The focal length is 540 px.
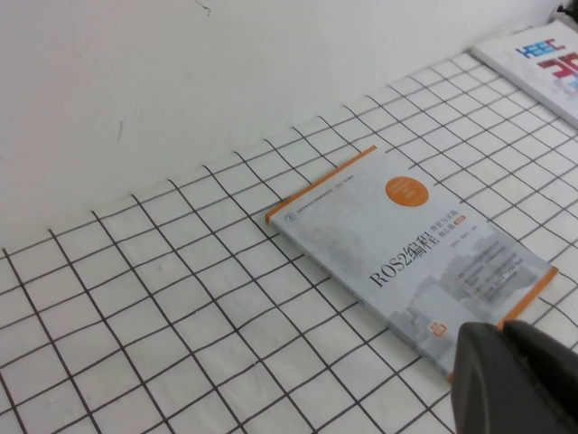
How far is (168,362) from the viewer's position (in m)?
0.504

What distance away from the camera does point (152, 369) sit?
1.634 feet

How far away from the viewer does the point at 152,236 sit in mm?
608

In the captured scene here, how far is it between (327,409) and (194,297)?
17.3 cm

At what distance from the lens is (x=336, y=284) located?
578 mm

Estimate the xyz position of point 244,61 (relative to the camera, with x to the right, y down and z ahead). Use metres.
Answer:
(-0.047, -0.185, 0.618)

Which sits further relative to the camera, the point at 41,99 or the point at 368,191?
the point at 368,191

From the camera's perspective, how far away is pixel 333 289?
22.56 inches

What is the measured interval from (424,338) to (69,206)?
15.59 inches

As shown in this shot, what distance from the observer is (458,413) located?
0.364 ft

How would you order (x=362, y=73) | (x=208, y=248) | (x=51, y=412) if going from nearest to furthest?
1. (x=51, y=412)
2. (x=208, y=248)
3. (x=362, y=73)

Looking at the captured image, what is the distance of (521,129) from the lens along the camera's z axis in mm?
793

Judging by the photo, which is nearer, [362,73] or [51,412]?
[51,412]

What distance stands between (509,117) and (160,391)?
2.067 feet

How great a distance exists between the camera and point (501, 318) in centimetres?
55.4

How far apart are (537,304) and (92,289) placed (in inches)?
18.17

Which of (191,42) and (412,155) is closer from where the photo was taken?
(191,42)

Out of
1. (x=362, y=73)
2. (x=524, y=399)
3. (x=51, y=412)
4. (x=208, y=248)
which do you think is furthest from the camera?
(x=362, y=73)

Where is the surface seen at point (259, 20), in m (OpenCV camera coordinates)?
(-0.028, -0.221, 0.593)

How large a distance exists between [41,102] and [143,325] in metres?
0.226

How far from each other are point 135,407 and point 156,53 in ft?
1.088

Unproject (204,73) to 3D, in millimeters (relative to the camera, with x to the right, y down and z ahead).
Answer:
(-88, -163, 593)

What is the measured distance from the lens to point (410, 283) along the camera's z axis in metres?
0.576
